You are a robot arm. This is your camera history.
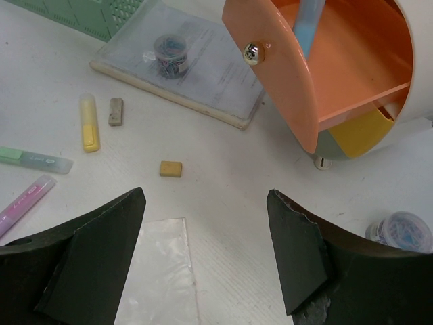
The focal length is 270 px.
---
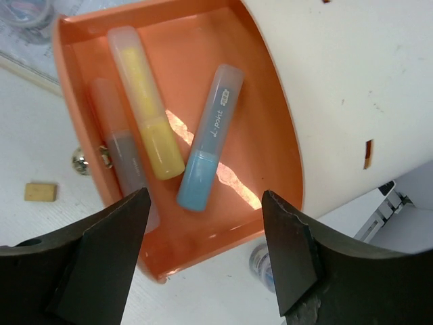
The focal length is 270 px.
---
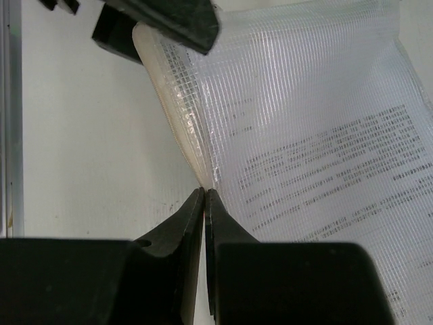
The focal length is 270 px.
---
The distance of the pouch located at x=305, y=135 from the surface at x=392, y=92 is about 0.09 meters.
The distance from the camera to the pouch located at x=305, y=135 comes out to 0.23 meters.
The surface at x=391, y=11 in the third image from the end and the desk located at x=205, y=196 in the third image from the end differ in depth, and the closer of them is the surface at x=391, y=11 in the third image from the end.
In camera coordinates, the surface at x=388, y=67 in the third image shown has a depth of 0.24 meters.
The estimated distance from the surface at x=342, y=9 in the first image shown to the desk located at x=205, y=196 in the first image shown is 0.31 meters.
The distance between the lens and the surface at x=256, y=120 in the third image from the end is 0.47 meters.
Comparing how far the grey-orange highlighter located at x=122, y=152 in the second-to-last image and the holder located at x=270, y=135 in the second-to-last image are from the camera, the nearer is the grey-orange highlighter.
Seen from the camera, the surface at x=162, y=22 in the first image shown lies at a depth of 0.57 meters.
